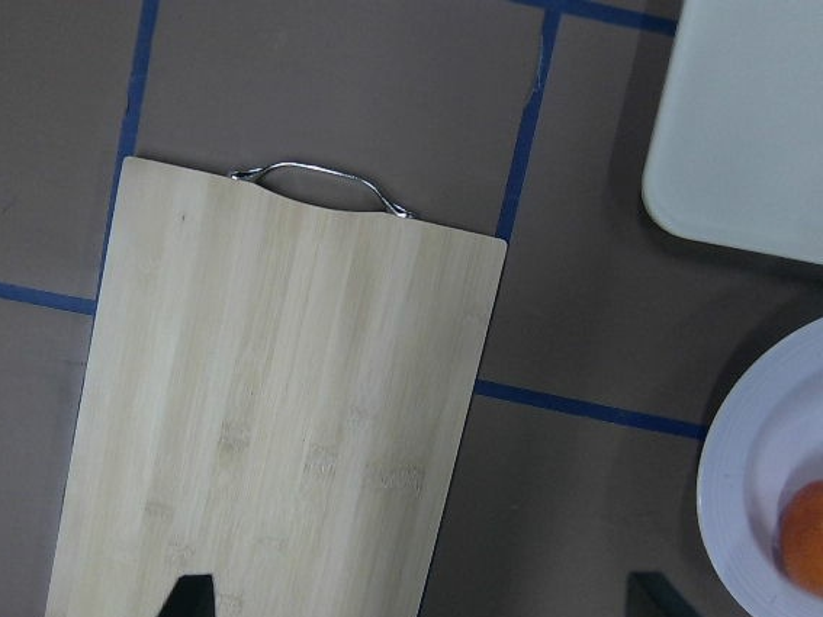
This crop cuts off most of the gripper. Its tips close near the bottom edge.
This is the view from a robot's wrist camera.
Straight-line range from the fingertips to the white round plate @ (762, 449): 35 centimeters.
Laterally, the orange lies away from the gripper tips by 26 centimeters to the right.
The fingertips would draw level with the orange after a forward move of 25 centimeters.
